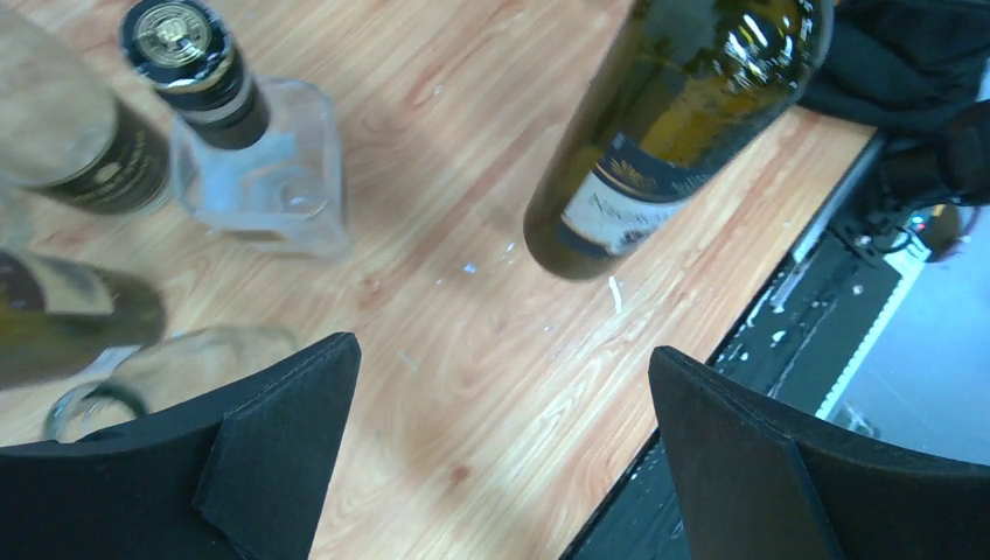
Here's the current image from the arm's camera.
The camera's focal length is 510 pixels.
### How far apart are the jaw tips and the dark bottle at column 176, row 40?
0.126 m

### Should the end effector go left or right so it's aligned with the labelled bottle at column 710, row 64?
Right

### Along the gripper's forward direction, how far do the fingertips have left to the labelled bottle at column 710, row 64?
0.086 m

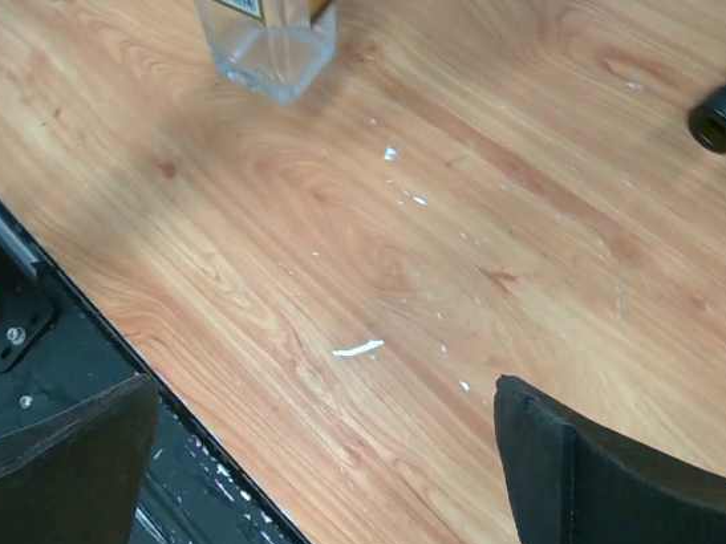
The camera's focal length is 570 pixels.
### How far apart are the jaw tips and the labelled bottle at column 272, row 36?
0.260 m

